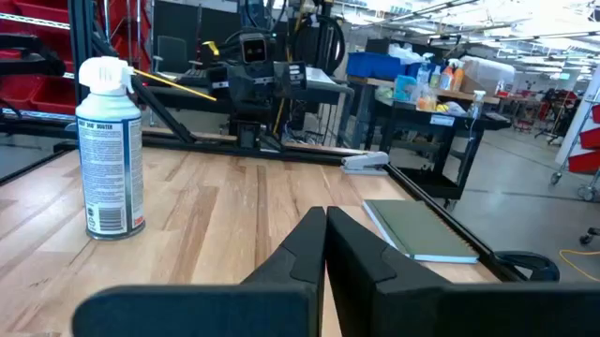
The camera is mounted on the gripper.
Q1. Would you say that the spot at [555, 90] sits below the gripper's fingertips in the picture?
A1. no

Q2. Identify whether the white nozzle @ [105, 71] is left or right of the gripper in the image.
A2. left

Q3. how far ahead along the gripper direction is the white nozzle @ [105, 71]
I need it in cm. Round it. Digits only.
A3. 25

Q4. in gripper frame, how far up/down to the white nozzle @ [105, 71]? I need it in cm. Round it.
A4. up by 4

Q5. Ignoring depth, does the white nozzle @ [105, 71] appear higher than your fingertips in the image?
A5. yes

